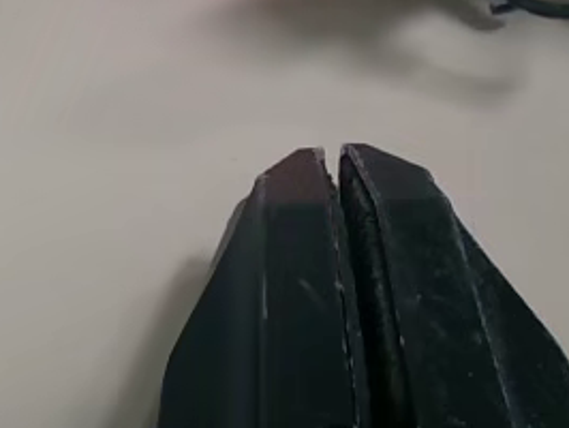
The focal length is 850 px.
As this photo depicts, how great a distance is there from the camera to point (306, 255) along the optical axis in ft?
0.237

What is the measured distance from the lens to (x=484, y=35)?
0.322 meters

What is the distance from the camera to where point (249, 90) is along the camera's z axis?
0.297m

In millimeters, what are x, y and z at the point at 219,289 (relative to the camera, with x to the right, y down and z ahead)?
(-5, 6, 71)

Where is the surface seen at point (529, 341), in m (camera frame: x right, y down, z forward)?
(0.019, 0.010, 0.068)

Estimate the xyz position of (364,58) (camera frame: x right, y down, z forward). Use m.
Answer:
(0.030, -0.057, 0.311)

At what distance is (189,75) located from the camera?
304 millimetres

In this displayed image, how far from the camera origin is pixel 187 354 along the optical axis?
67mm

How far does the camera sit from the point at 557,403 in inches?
2.53

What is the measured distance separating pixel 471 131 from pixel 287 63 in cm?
7.3

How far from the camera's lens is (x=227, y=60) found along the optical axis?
31.0cm

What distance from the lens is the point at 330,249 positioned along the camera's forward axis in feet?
0.241

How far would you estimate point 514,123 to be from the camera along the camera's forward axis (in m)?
0.282
